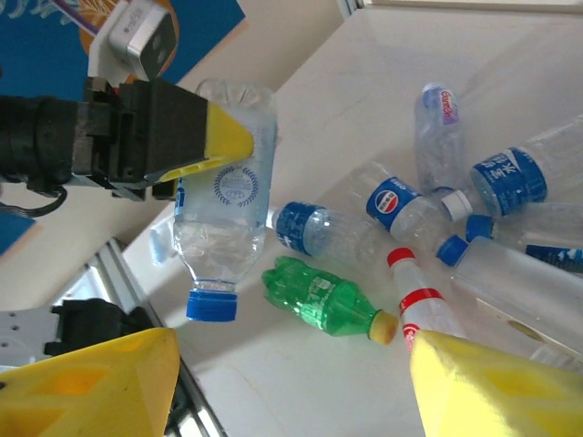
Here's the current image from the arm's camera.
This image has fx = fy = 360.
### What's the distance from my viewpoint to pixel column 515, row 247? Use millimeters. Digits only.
324

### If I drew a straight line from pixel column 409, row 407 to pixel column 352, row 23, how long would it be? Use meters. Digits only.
0.713

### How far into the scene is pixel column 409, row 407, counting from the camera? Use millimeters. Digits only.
333

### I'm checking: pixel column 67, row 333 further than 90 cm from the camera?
no

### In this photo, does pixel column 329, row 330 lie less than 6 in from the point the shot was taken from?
no

